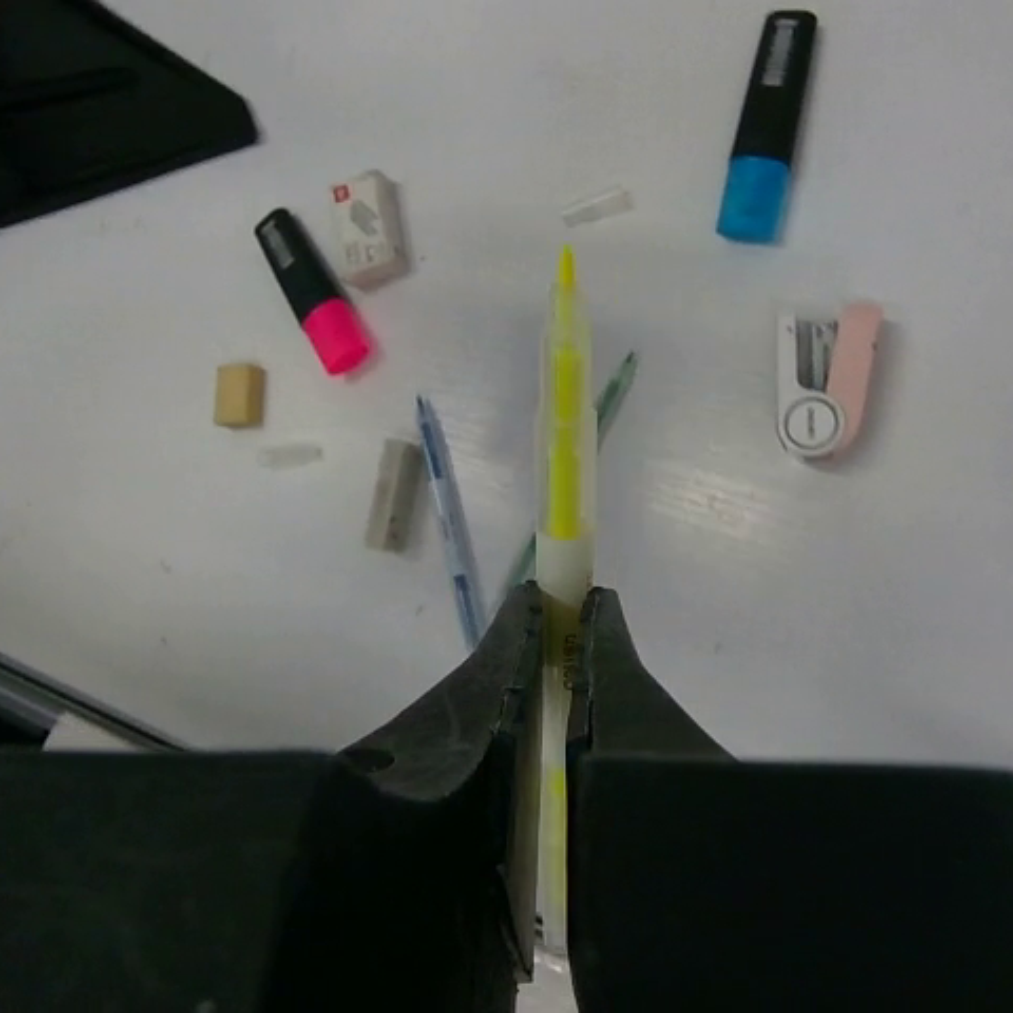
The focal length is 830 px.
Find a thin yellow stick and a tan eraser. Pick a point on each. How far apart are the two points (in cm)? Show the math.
Thin yellow stick: at (570, 423), depth ≈ 13.0 cm
Tan eraser: at (239, 393), depth ≈ 44.0 cm
Offset across the image ≈ 19.3 cm
Depth offset = 44.0 − 13.0 = 31.0 cm
Total distance = √(offset across the image² + depth offset²) = √(19.3² + 31.0²) = 36.5 cm
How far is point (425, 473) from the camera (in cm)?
40.8
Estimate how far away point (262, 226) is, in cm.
44.8
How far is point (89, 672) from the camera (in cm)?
46.6
